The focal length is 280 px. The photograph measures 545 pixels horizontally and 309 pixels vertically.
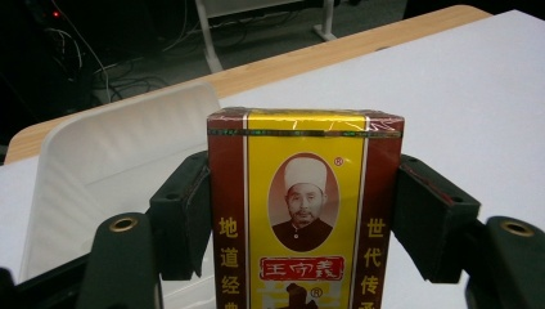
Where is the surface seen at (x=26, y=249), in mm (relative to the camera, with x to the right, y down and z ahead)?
(-123, 47, 138)

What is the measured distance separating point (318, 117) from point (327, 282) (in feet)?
0.178

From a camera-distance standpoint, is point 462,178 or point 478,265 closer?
point 478,265

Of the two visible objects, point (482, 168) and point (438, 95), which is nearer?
point (482, 168)

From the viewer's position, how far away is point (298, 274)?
3.60 inches

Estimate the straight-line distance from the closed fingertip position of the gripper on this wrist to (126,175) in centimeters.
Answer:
15.4

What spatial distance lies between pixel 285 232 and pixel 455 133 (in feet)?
0.950

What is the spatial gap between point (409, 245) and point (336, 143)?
0.036m

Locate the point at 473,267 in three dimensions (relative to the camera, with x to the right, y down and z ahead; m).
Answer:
(0.046, 0.026, 0.064)

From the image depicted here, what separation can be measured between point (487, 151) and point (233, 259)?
30.1cm

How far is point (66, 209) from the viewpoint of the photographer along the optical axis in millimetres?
176

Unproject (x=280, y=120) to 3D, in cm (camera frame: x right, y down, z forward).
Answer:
(0.2, -1.0, 8.2)

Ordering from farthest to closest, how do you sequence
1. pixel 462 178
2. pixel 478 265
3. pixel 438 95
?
1. pixel 438 95
2. pixel 462 178
3. pixel 478 265

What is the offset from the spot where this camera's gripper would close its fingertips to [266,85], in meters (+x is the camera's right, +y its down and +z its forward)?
(-0.018, -0.099, 0.257)

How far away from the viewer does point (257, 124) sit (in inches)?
3.22

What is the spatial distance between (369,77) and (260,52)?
4.373 ft

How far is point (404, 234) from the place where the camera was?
0.268ft

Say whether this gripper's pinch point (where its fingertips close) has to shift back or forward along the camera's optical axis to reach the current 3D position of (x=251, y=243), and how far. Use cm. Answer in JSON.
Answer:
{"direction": "back", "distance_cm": 2.4}

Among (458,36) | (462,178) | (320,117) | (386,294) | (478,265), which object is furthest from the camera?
(458,36)

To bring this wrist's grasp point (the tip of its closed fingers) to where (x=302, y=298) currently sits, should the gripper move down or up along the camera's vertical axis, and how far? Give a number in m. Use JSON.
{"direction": "down", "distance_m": 0.041}

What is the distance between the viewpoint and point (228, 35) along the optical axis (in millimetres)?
1738

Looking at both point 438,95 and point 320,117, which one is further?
point 438,95

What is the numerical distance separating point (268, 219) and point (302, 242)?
0.014 meters

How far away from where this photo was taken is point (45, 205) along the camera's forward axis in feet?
0.525

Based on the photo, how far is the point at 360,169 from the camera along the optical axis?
0.084 metres

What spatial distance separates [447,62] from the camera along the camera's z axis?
38.5cm

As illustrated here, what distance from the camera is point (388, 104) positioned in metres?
0.334
